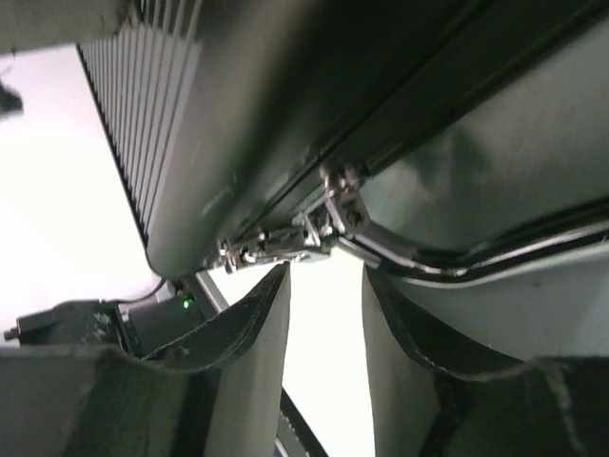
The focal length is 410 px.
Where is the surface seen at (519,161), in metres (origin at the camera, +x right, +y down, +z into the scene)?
(0.046, -0.014, 0.086)

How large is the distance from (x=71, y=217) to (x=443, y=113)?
0.648 metres

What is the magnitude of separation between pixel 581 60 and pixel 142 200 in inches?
5.15

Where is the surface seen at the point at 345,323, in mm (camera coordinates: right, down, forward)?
(18, 41, 178)

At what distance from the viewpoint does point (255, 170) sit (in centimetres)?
7.2

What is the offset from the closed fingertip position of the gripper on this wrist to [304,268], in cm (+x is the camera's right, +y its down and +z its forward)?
(-0.7, 0.2, 4.7)

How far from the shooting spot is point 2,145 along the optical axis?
1.723 feet

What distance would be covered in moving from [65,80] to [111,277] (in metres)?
0.321

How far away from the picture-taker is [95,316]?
0.365 meters

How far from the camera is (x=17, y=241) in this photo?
593 millimetres

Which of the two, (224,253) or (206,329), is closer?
(206,329)

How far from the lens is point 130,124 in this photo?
0.408 ft

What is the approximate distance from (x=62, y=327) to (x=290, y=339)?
0.218 m

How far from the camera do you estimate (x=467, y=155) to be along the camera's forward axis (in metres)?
0.096

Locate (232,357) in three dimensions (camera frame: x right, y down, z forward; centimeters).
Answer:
(-1.2, 2.2, 7.0)

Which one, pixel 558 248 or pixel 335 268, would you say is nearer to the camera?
pixel 558 248

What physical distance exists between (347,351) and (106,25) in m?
0.149

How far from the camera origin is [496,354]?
7.1 centimetres

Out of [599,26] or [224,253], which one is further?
[224,253]

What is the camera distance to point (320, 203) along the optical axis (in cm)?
10.7

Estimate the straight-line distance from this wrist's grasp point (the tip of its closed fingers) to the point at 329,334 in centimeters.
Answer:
5.6

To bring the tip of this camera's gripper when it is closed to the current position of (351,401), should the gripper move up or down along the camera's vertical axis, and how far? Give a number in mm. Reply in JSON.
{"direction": "down", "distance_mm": 66}

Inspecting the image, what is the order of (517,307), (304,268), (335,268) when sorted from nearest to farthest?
(517,307) → (335,268) → (304,268)

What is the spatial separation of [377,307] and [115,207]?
2.058 feet

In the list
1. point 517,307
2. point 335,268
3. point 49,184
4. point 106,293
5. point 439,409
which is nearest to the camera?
point 439,409

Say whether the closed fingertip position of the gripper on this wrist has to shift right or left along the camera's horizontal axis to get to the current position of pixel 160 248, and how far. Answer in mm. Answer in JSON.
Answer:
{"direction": "left", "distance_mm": 55}

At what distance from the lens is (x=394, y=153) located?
9.8 centimetres
